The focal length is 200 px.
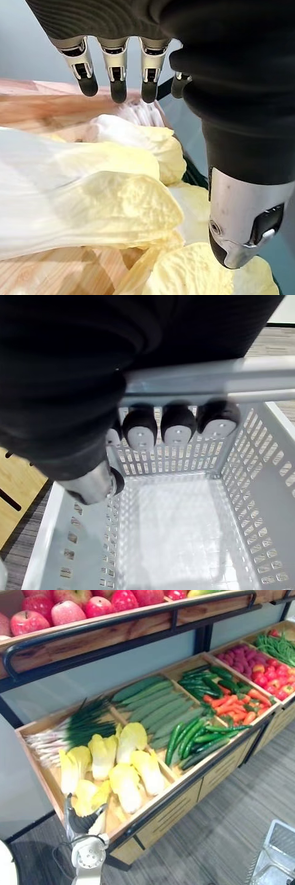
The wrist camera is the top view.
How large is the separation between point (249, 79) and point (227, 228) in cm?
5.7

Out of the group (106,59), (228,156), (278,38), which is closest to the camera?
(278,38)

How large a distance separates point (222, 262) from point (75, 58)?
13.9 centimetres

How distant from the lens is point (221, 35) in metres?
0.047

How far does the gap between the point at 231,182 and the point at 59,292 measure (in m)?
0.145

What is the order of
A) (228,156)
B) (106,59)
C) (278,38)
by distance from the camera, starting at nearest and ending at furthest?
1. (278,38)
2. (228,156)
3. (106,59)

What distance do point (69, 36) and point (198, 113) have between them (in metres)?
0.072

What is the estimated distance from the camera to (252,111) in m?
0.052

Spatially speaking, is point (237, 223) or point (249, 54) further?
point (237, 223)

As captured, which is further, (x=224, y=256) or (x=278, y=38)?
(x=224, y=256)

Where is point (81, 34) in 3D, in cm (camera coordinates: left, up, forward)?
(3.0, 5.1, 9.1)

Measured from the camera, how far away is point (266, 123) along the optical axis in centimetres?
5.1

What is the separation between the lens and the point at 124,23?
3.12 inches

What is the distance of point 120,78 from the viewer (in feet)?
0.552

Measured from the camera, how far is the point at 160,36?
90mm

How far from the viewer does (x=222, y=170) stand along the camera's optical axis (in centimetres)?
6.9

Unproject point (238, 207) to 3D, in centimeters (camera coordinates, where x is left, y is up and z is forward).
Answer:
(-3.2, -2.1, 7.2)

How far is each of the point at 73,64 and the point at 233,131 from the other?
0.392ft

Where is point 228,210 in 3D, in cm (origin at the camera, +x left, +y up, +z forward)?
(-3.0, -2.3, 7.5)

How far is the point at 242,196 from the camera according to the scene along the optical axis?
0.069 metres

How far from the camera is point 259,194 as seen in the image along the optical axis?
67mm

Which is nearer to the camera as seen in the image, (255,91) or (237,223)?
(255,91)
